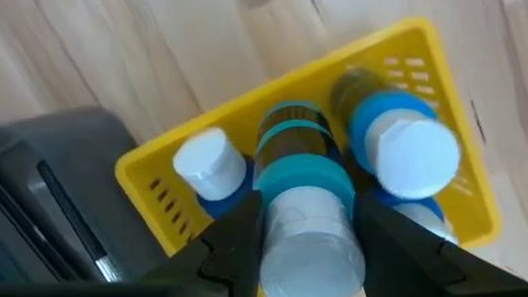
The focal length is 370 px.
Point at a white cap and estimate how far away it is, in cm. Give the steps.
Position in the image: (413, 147)
Edges: (367, 133), (453, 177)
Span in the image = √((453 - 367)² + (177 - 133)²) = 97 px
True span ≈ 3.1 cm
Distance from the camera = focal length · true span / span in the image = 370 · 3.1 / 97 = 11.8 cm
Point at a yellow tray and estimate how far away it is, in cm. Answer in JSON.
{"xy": [173, 214], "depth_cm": 19.5}
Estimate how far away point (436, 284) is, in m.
0.059
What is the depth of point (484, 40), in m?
0.206
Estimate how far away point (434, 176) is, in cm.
12.1
